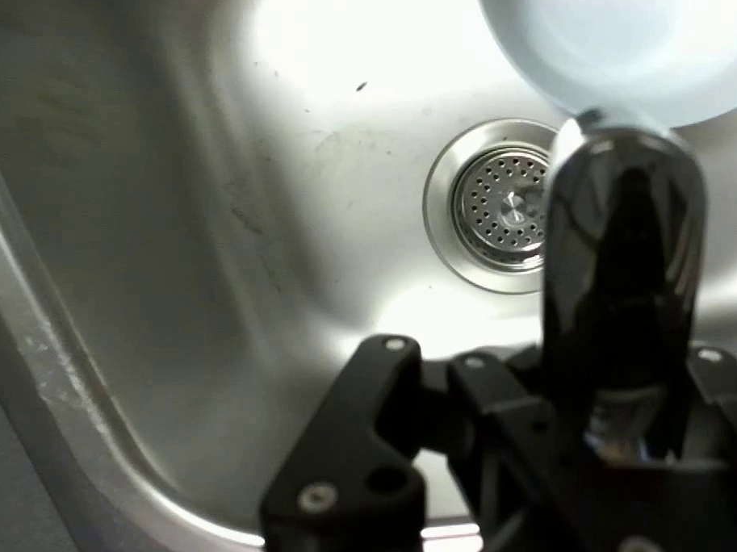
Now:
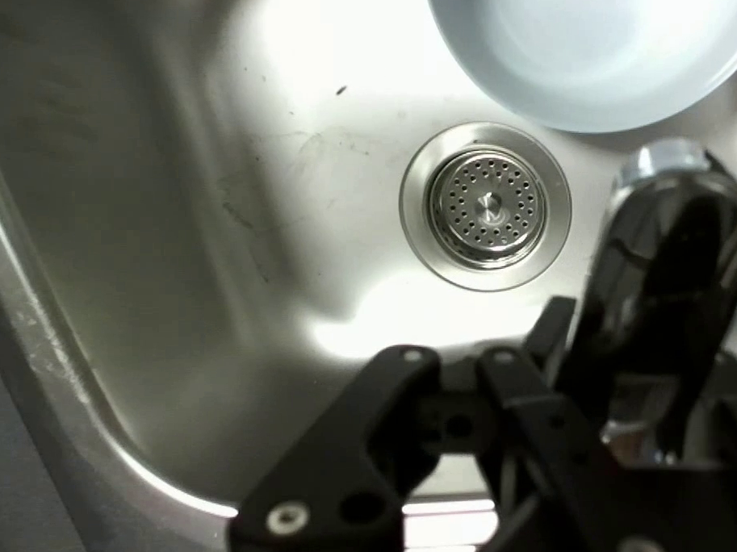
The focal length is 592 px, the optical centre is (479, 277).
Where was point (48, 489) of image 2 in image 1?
[58, 528]
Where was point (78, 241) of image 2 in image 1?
[88, 256]
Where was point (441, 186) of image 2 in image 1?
[464, 186]
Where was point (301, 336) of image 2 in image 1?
[319, 348]
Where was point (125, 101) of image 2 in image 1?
[127, 100]
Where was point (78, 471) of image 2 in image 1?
[94, 507]
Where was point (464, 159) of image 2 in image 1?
[489, 157]
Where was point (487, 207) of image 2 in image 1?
[513, 207]
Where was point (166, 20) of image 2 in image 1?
[168, 11]
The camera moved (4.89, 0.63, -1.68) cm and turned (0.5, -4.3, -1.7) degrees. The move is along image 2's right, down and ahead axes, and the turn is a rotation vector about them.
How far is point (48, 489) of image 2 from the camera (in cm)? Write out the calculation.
Same point in image 1: (58, 528)
Lens distortion: small
Corrected for the turn = (58, 528) rotated by (-0.5, 4.3, 1.7) degrees = (113, 510)
Parallax in x = 113 - 48 = 65 px
Pixels from centre = 113 - 479 = -366 px
Depth = (focal length × move right - pixels from centre × move ahead) / parallax = (592 × 4.89 - (-366) × (-1.68)) / 65 = (2894.88 - 614.88) / 65 = 2280 / 65 = 35.1 cm
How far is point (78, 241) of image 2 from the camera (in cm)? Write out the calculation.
Same point in image 1: (88, 256)
Lens distortion: small
Corrected for the turn = (88, 256) rotated by (-0.5, 4.3, 1.7) degrees = (150, 252)
Parallax in x = 150 - 78 = 72 px
Pixels from centre = 150 - 479 = -329 px
Depth = (focal length × move right - pixels from centre × move ahead) / parallax = (592 × 4.89 - (-329) × (-1.68)) / 72 = (2894.88 - 552.72) / 72 = 2342.16 / 72 = 32.5 cm
